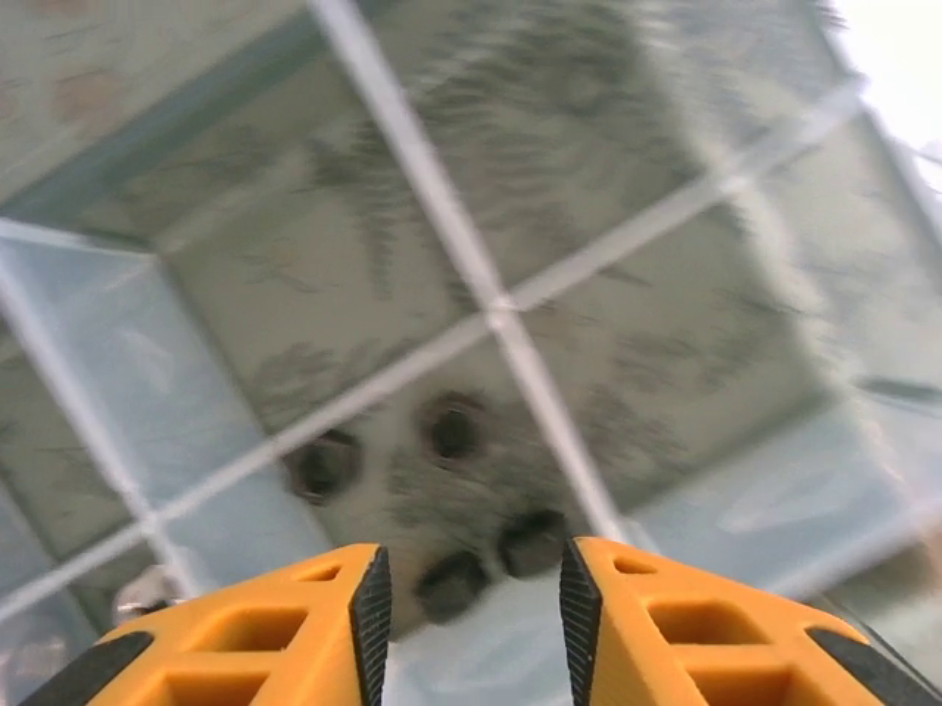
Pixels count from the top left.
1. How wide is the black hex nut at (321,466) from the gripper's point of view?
Roughly 2.0 centimeters.
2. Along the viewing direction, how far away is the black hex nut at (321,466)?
Roughly 15.0 centimeters.
